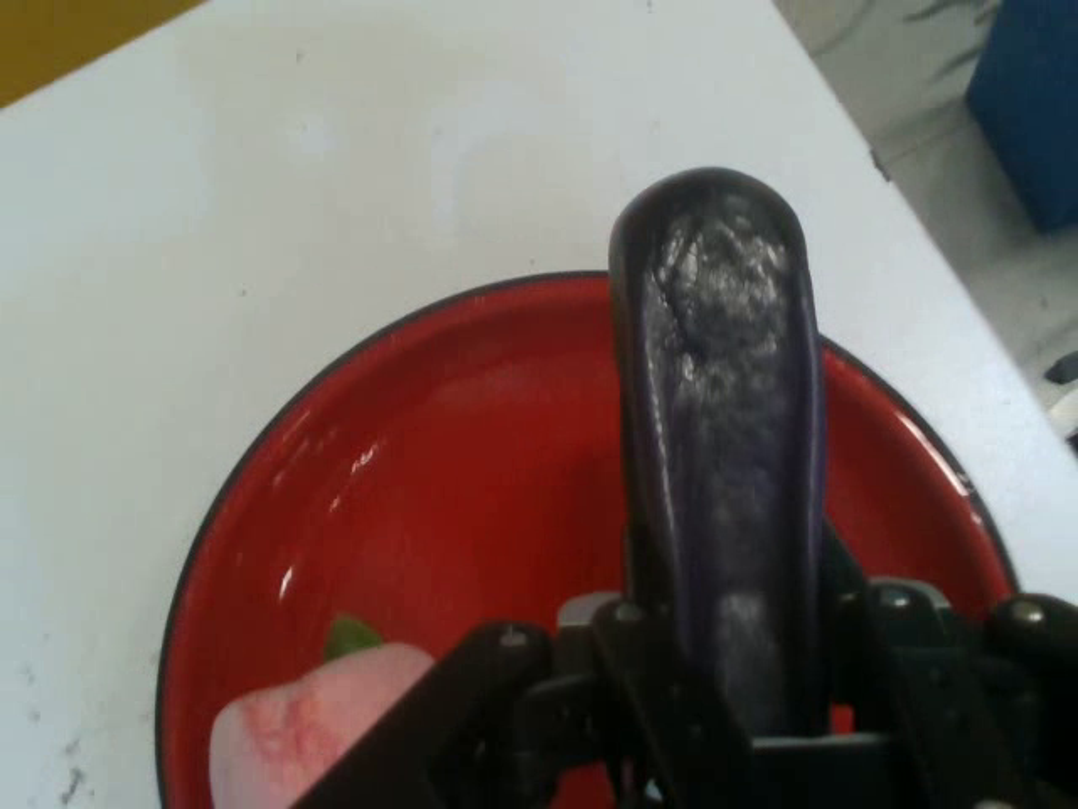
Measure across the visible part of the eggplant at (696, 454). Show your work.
Real span ~ 3.2 cm
Edge pixels: (625, 458), (823, 447)
Span in the image = sqrt((823 - 625)**2 + (458 - 447)**2) = 198 px
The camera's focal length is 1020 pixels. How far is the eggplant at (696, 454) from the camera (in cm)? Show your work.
Distance from the camera = focal length * real span / span in the image = 1020 * 3.2 / 198 = 16.5 cm
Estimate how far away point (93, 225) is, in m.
0.39
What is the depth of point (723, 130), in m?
0.36
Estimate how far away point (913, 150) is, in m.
0.92
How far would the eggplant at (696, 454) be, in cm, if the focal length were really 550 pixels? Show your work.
Distance from the camera = focal length * real span / span in the image = 550 * 3.2 / 198 = 8.9 cm
